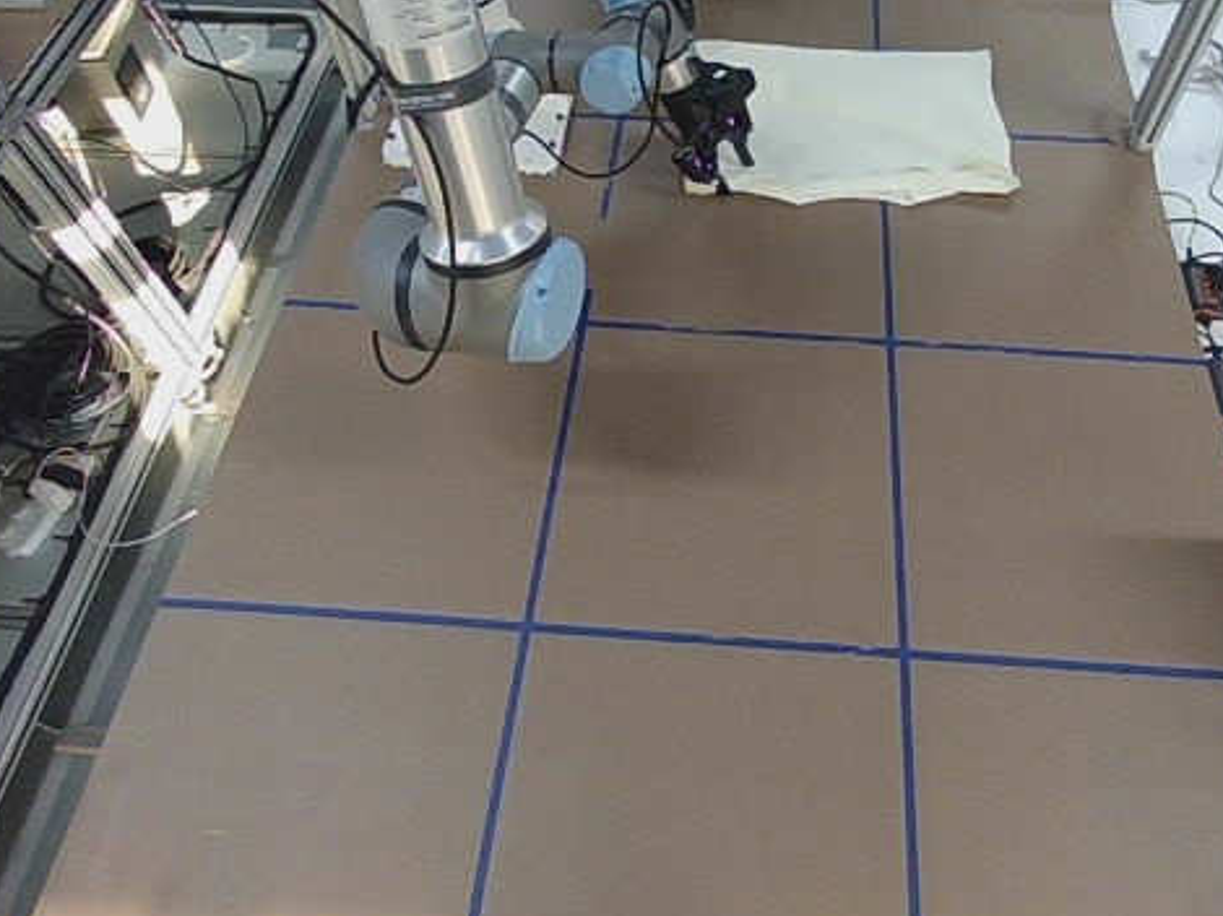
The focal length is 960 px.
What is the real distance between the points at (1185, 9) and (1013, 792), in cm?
98.8
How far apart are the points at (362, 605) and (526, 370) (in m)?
0.336
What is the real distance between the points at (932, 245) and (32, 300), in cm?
202.4
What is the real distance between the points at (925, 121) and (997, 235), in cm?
23.4
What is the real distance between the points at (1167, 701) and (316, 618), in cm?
88.9
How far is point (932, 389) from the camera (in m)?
1.193
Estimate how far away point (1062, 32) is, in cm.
161.2
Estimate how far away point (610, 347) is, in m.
1.229
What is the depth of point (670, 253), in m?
1.318
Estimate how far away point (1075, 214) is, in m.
1.365
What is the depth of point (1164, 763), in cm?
94.3
